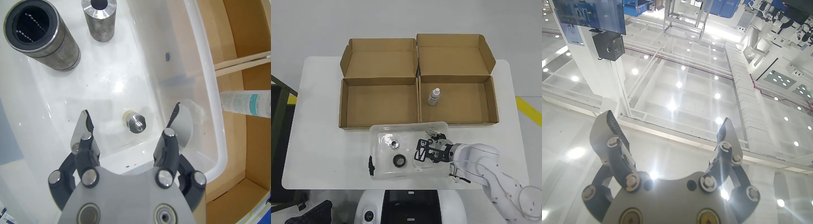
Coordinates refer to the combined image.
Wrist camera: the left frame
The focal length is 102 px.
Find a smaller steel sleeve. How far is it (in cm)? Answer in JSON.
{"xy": [101, 19], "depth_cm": 10.7}
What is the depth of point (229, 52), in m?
0.19
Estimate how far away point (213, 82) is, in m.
0.08
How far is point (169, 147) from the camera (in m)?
0.07
